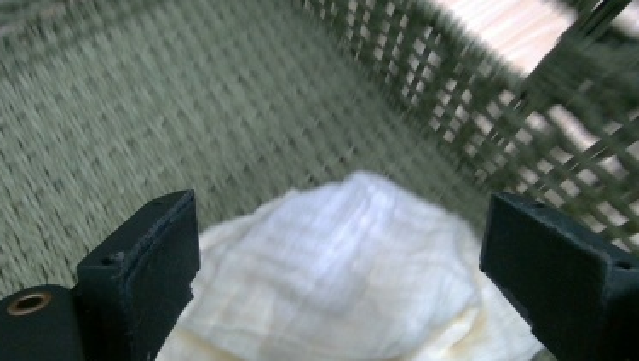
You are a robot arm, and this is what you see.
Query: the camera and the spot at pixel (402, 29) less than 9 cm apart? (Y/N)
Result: N.
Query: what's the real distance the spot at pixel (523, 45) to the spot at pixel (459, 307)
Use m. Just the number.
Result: 0.173
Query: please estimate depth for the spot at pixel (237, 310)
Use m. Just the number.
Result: 0.146
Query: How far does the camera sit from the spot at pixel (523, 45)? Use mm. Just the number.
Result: 231
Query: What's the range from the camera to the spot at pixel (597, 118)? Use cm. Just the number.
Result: 11.7
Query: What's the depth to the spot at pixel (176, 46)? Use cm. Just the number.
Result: 22.6
